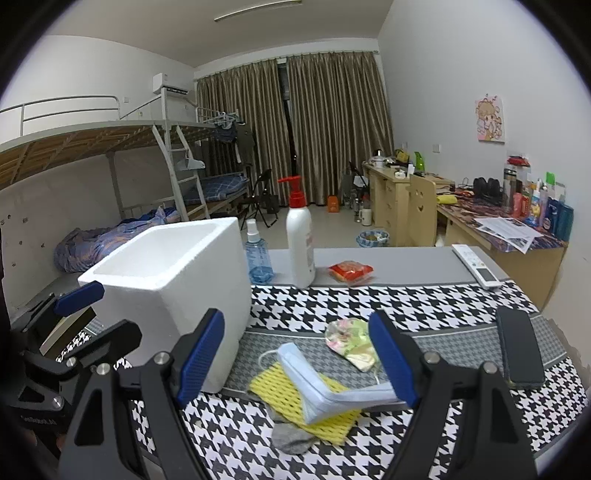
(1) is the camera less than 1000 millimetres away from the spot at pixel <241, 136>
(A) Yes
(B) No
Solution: B
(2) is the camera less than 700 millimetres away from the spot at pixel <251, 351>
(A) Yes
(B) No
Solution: A
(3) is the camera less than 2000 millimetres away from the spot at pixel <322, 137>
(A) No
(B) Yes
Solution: A
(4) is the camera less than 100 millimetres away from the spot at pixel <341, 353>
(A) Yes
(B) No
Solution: B
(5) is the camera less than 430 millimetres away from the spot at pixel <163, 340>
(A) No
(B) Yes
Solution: B
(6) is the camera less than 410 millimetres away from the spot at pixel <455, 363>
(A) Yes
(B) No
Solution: A
